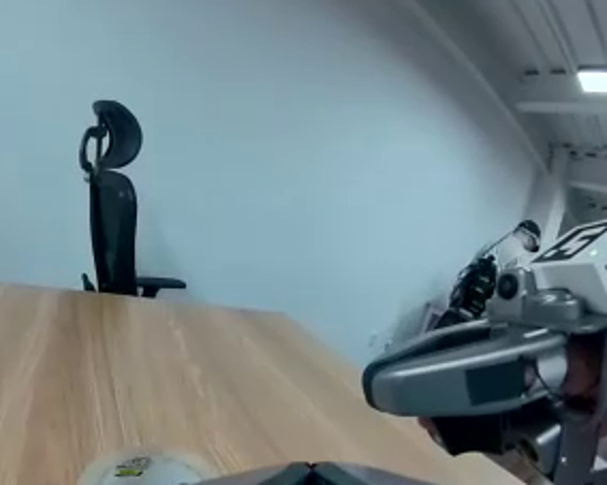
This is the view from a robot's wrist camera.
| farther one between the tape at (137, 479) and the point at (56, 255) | point at (56, 255) |
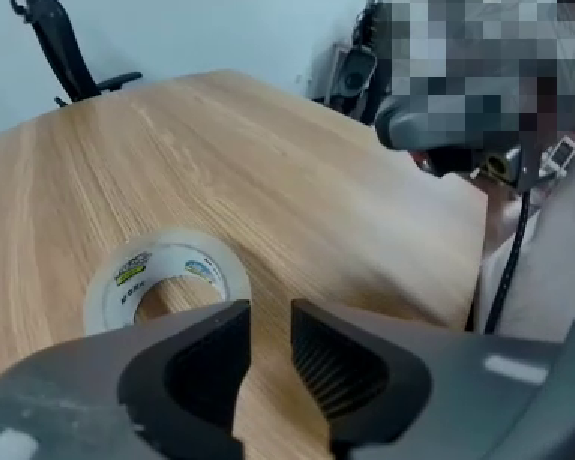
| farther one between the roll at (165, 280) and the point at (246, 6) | point at (246, 6) |
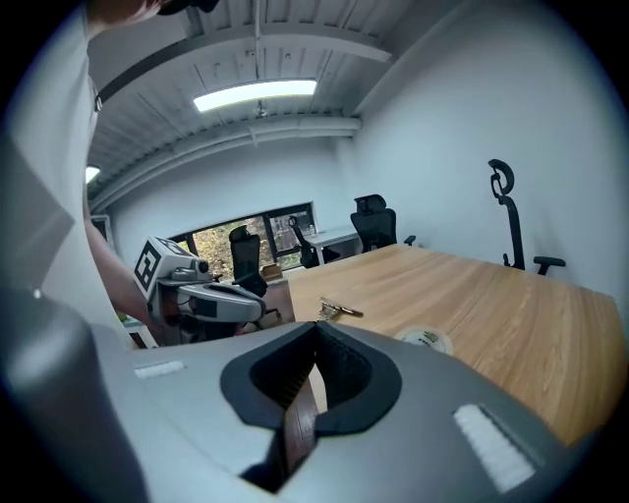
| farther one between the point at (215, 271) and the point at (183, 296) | point at (215, 271) |
